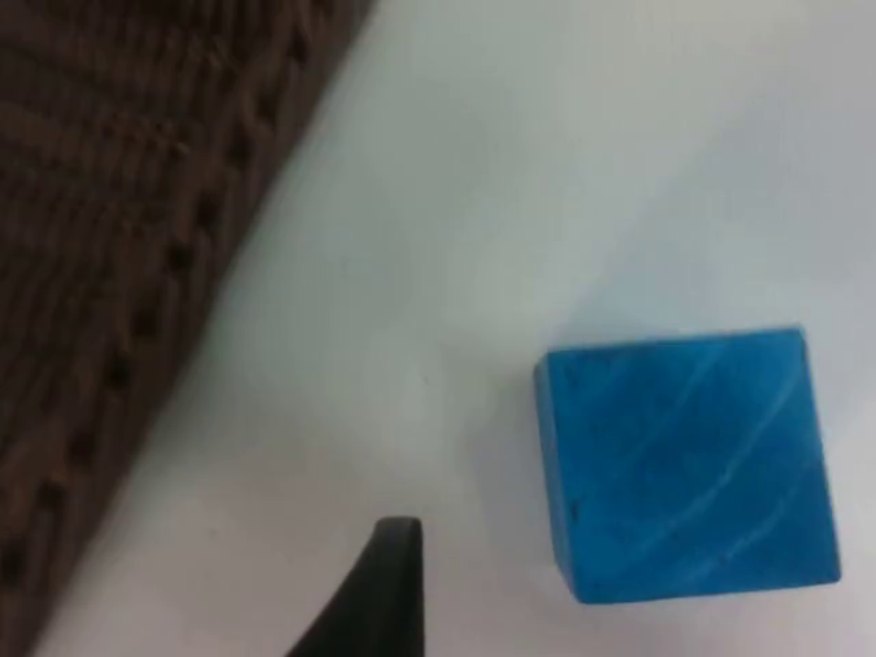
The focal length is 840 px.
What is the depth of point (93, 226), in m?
0.198
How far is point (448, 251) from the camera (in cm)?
20.5
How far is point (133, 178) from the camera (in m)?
0.199
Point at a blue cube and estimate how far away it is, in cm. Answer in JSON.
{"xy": [686, 472], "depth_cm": 15.1}
